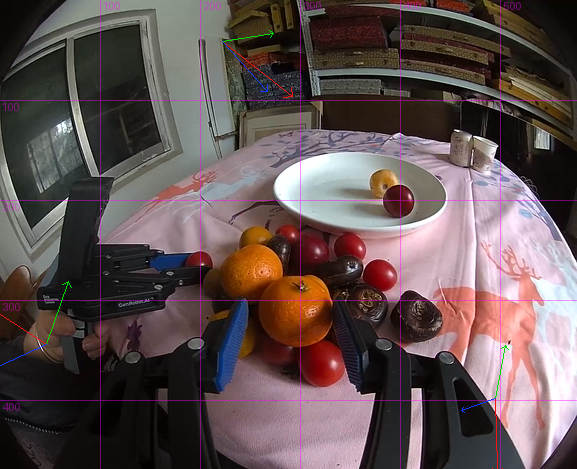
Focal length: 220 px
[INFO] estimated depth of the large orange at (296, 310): 11.3 cm.
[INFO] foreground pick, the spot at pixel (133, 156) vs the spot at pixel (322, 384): The spot at pixel (322, 384).
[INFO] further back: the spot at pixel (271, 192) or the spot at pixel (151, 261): The spot at pixel (271, 192).
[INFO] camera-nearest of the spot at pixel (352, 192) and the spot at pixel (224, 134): The spot at pixel (352, 192).
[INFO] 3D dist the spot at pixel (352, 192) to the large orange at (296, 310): 26.7 cm.
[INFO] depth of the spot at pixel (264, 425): 10.1 cm.
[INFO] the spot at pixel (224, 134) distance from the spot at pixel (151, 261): 159.5 cm.
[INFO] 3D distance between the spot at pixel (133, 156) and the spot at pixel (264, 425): 151.7 cm.
